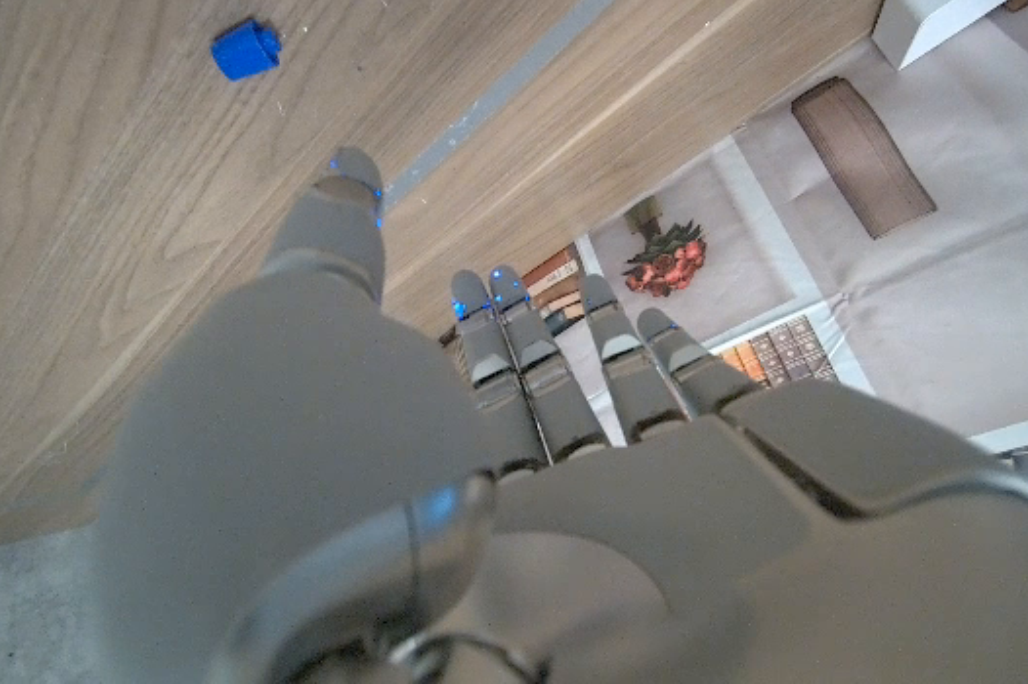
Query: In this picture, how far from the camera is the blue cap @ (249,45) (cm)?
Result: Depth: 20.1 cm.
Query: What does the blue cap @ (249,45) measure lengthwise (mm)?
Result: I'd guess 30 mm.
